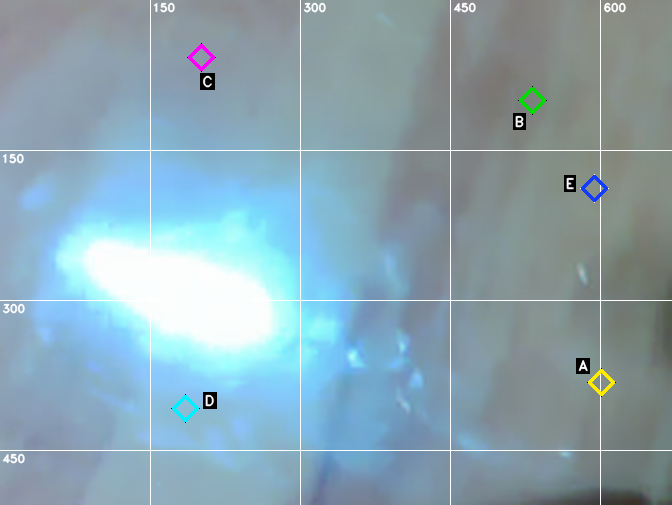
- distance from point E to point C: 3.0 in.
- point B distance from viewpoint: 10.8 in.
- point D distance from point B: 3.4 in.
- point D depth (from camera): 10.9 in.
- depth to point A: 10.7 in.
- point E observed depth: 10.8 in.
